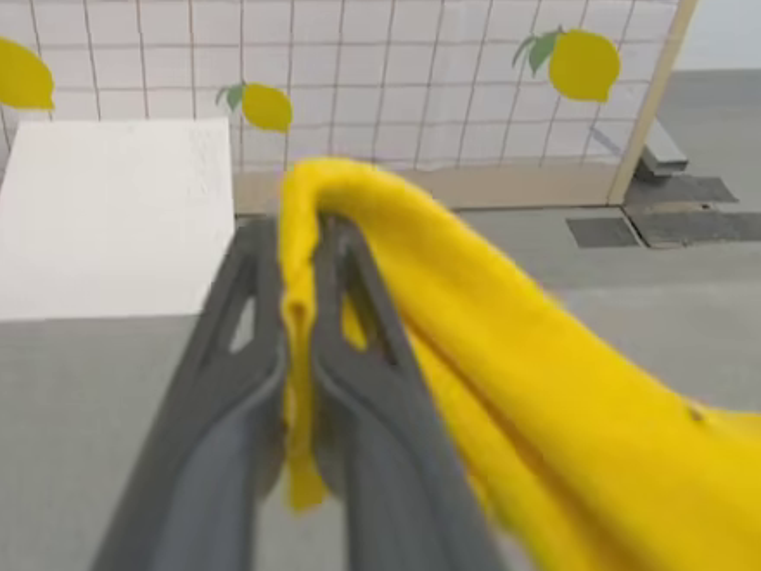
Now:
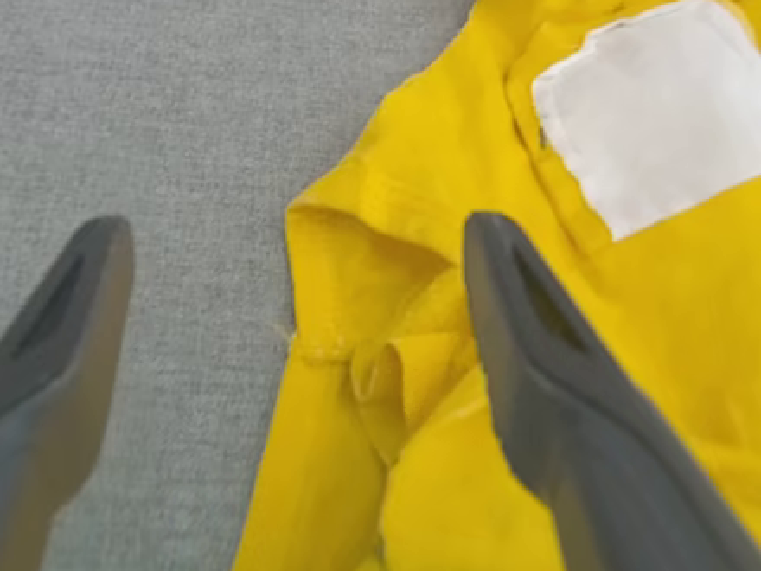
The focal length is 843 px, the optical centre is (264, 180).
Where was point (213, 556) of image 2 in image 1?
out of view
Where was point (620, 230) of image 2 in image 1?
out of view
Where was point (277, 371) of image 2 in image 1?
out of view
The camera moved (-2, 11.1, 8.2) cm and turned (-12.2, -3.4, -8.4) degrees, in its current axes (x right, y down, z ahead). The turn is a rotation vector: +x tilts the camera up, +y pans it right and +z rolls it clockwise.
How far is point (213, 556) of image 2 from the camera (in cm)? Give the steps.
In image 1: out of view, so can't triangulate
Depth by eye ≈ 15.6 cm
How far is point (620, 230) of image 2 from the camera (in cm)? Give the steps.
In image 1: out of view, so can't triangulate
Depth by eye ≈ 19.3 cm
